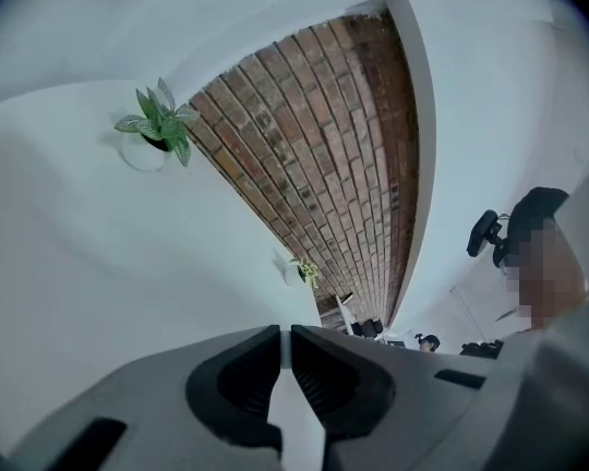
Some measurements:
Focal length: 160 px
I'd like to know the distance between pixel (x=277, y=285) and pixel (x=367, y=249). (Unit: centimetres) Leave out the unit.

85.7

I'd like to know the distance between pixel (x=377, y=319) and pixel (x=399, y=270). (Unit: centimetres) Leave out the unit.

202.7

I'd like to know the distance between pixel (x=369, y=251) and pixel (x=252, y=93). (Unit: centimetres) Leave out the unit.

106.0

